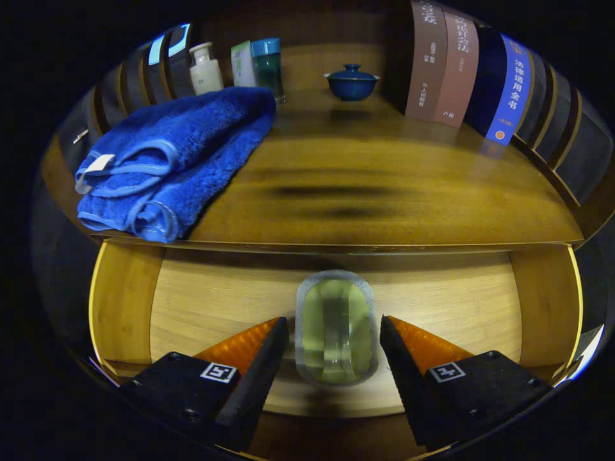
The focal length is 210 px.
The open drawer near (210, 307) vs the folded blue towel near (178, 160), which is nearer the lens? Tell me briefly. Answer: Looks like the folded blue towel.
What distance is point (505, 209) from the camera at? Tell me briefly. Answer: 9.8 centimeters.
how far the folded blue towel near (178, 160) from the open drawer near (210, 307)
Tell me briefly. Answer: Roughly 18.6 centimeters.
